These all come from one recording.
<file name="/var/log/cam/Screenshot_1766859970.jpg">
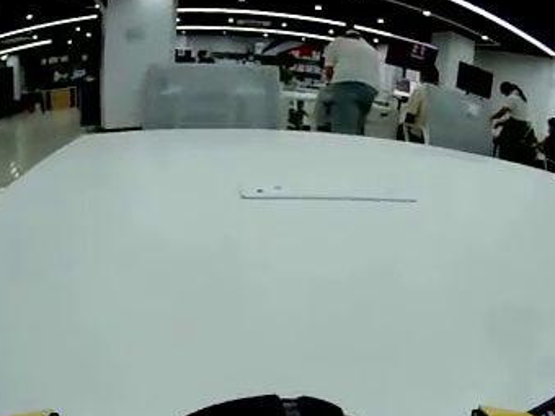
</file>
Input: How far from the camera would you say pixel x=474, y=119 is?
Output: 158.6 cm
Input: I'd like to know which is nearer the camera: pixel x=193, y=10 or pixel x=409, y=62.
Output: Pixel x=409, y=62
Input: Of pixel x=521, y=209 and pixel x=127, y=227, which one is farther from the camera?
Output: Pixel x=521, y=209
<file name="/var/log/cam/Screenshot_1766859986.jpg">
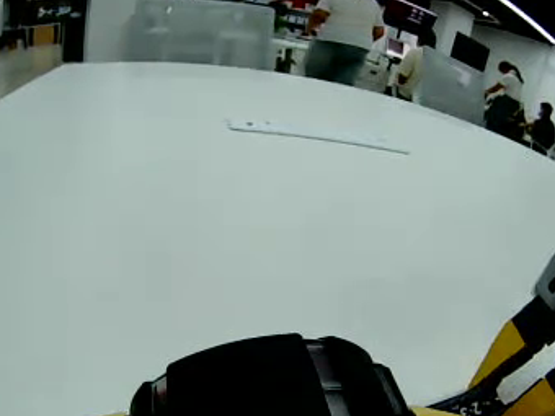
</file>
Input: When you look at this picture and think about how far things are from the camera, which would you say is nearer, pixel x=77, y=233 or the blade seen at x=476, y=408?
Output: The blade seen at x=476, y=408
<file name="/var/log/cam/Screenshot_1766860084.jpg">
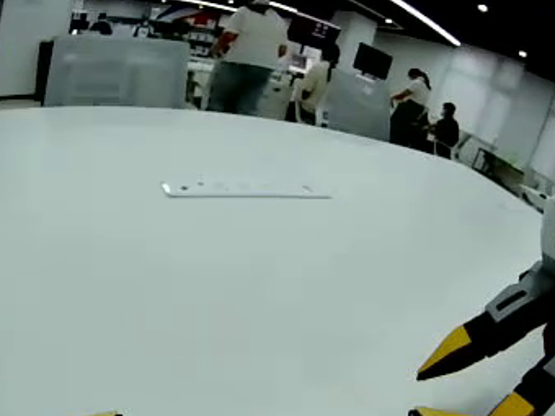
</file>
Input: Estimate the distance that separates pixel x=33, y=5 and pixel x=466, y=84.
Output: 728.4 cm
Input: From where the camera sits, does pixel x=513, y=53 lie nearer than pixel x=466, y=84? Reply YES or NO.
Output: YES
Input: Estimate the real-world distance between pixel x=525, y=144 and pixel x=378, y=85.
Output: 464.8 cm
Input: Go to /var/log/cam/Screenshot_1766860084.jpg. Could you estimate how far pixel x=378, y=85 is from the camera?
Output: 183.2 cm
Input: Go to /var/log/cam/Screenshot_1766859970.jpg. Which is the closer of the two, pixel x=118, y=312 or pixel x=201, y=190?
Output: Pixel x=118, y=312
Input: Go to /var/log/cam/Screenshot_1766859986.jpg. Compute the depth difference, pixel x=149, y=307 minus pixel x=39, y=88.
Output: -36.1 cm
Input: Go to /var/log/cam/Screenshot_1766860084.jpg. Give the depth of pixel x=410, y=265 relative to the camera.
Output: 46.6 cm
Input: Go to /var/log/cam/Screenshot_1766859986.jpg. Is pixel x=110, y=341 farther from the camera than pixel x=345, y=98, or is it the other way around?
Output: Pixel x=345, y=98
